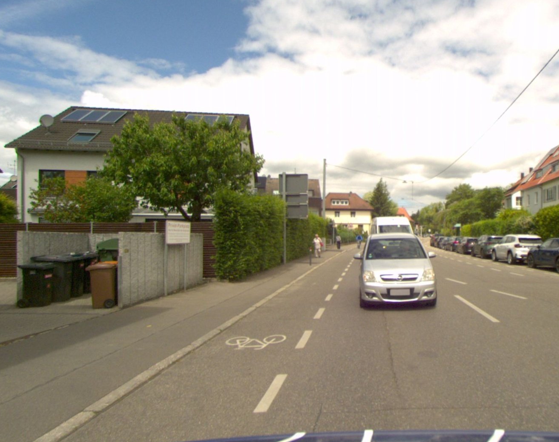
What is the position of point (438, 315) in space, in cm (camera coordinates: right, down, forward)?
(330, 196, 740)

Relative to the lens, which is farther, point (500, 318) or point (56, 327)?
point (56, 327)

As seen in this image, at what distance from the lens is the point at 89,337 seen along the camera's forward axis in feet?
24.1

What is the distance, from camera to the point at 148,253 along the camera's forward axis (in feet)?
33.3

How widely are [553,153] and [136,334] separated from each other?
56.8m

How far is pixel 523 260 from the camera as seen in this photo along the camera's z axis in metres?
17.2

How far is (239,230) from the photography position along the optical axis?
1306 cm

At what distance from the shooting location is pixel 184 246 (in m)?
11.4

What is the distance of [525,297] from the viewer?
29.2 ft

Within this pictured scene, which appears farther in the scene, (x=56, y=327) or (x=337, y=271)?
(x=337, y=271)

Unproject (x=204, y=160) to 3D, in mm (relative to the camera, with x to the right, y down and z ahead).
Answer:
(-2174, -1900, 13505)

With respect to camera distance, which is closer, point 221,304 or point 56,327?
point 56,327

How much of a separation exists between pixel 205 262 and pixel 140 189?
3.28 metres

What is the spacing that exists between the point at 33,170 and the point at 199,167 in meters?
16.4

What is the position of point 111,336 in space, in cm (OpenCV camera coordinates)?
(-270, 198, 736)

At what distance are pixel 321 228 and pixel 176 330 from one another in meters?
27.1

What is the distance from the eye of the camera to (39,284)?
31.0ft

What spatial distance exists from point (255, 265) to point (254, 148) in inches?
834

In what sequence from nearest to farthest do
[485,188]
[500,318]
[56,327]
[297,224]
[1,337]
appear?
[500,318] → [1,337] → [56,327] → [297,224] → [485,188]

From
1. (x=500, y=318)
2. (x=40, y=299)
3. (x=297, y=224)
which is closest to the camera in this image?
(x=500, y=318)

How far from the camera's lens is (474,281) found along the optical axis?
39.9 feet

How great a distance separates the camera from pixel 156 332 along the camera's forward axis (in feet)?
24.6

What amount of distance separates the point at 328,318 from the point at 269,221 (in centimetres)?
879
